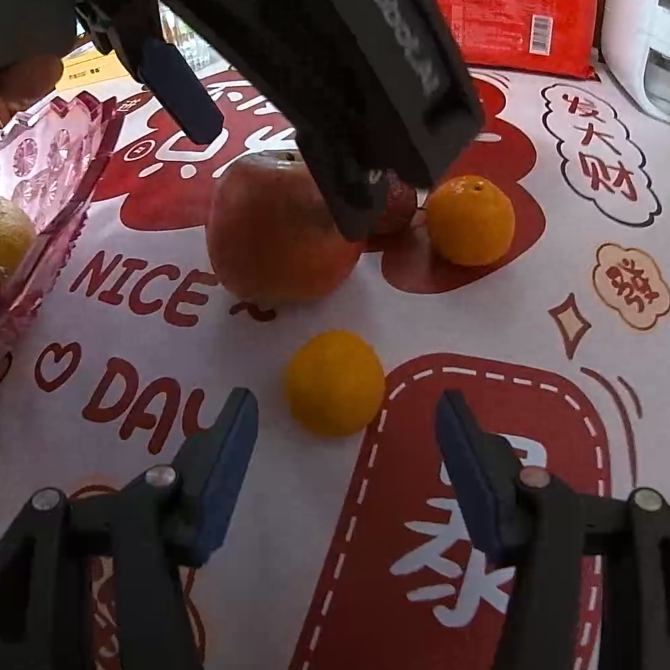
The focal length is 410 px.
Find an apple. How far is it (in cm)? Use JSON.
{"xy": [275, 245], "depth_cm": 14.2}
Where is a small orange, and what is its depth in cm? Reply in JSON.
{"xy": [468, 212], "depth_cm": 16.3}
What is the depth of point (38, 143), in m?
0.218
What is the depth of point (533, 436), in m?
0.130
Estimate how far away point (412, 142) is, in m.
0.061
